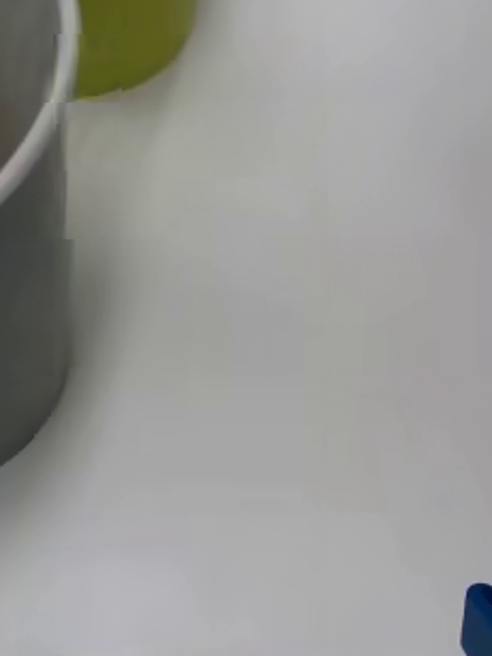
- Please report the distance between the lens and the spot at pixel (249, 588).
a. 15.6 centimeters
b. 25.3 centimeters
c. 9.6 centimeters
d. 41.0 centimeters
- d
- Does the camera see the spot at pixel (486, 50) from a shorter distance than the spot at pixel (326, 578)?
a. No
b. Yes
- a
- Camera-to-spot at pixel (28, 402) range?
a. 66.6 centimeters
b. 22.4 centimeters
c. 38.6 centimeters
- c
